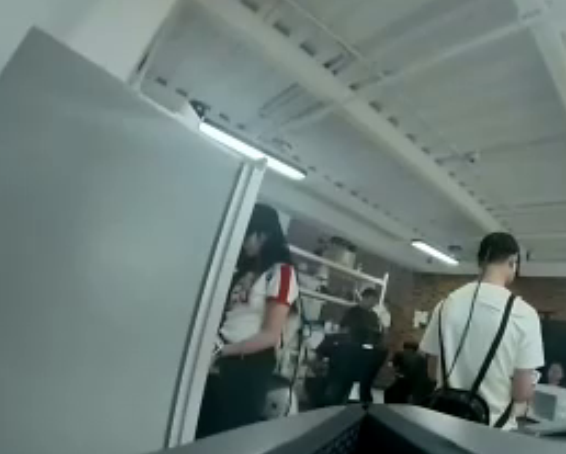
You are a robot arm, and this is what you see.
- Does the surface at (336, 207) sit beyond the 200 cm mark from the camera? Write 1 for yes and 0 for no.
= 1
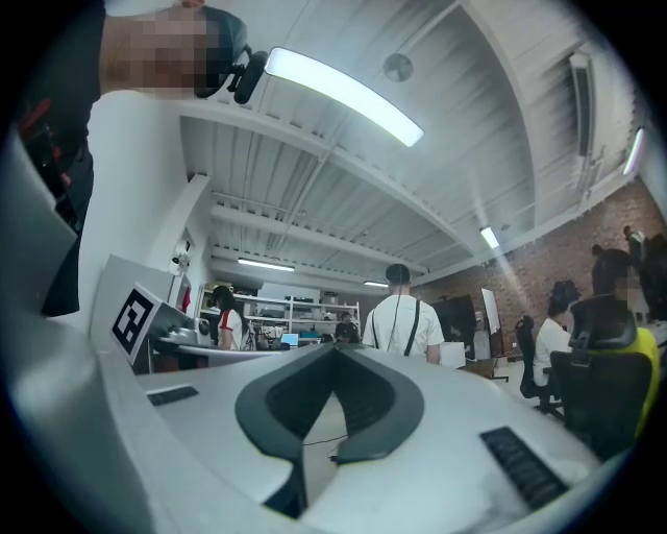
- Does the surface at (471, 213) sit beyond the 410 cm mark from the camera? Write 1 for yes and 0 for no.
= 0
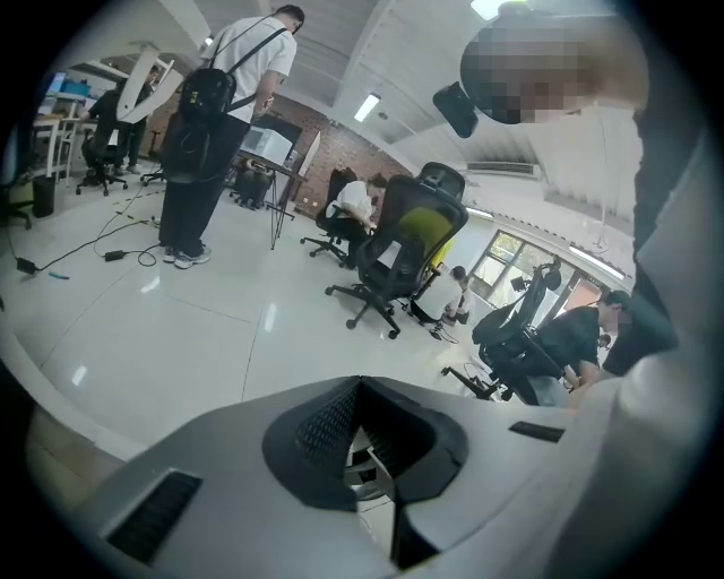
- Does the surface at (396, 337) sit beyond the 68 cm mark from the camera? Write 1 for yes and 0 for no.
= 1
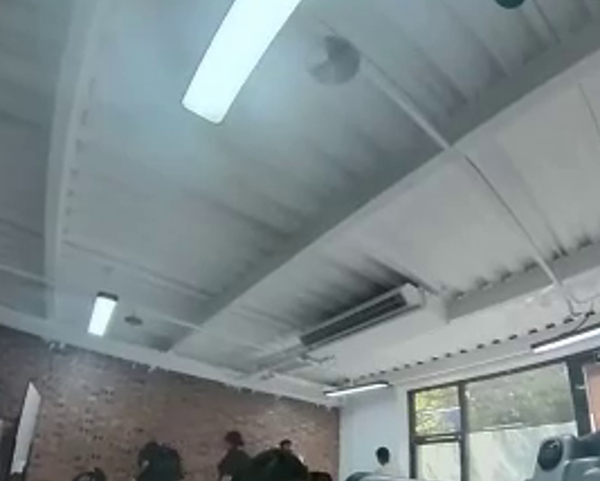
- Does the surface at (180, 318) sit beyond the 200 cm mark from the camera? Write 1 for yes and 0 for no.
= 1
